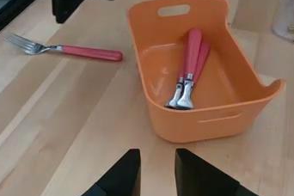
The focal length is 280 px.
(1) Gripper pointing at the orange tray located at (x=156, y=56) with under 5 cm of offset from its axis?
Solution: yes
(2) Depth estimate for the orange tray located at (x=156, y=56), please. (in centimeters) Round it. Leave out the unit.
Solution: 42
